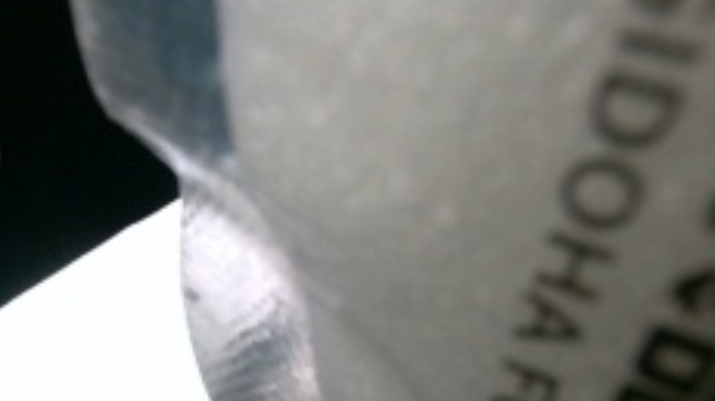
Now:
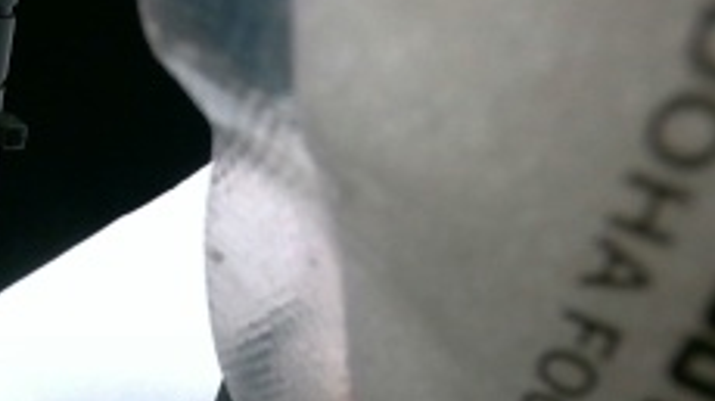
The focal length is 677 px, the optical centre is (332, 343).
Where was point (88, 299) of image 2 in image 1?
[94, 309]
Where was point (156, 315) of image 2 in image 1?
[162, 323]
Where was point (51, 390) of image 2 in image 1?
[58, 399]
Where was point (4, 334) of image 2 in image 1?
[11, 345]
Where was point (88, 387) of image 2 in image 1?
[95, 395]
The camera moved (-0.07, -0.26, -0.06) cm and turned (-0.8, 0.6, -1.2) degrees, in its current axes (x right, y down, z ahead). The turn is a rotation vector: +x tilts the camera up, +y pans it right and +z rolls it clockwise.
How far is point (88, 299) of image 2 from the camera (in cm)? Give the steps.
In image 1: (94, 309)
Lens distortion: small
Without the rotation = (94, 309) rotated by (0.8, -0.6, 1.2) degrees = (87, 294)
Shift in y = 294 − 299 = -5 px, too small to triangulate
Depth ≈ 35.4 cm
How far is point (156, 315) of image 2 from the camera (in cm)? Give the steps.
In image 1: (162, 323)
Lens distortion: small
Without the rotation = (162, 323) rotated by (0.8, -0.6, 1.2) degrees = (155, 310)
Shift in y = 310 − 315 = -5 px, too small to triangulate
Depth ≈ 33.3 cm
